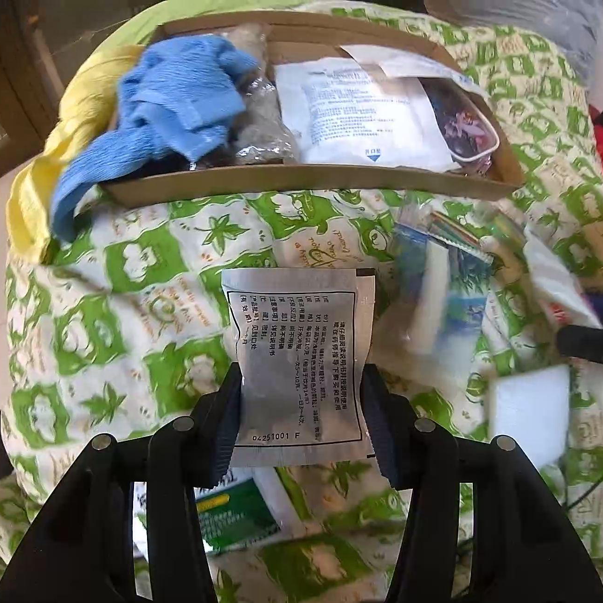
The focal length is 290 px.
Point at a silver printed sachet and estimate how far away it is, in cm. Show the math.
Position in the image: (297, 325)
Edges: (240, 368), (364, 364)
Span in pixels = sqrt((364 - 240)^2 + (368 - 364)^2) = 124 px
Actual span ≈ 5.1 cm
Depth = focal length * actual span / span in pixels = 290 * 5.1 / 124 = 11.9 cm
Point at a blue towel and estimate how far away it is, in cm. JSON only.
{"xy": [185, 107], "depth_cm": 10.5}
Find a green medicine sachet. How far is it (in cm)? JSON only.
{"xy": [236, 510], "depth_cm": 10.7}
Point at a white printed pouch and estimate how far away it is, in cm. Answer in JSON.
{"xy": [362, 107], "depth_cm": 16.2}
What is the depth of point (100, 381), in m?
0.11
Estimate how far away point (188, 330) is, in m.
0.13
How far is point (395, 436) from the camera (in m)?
0.07
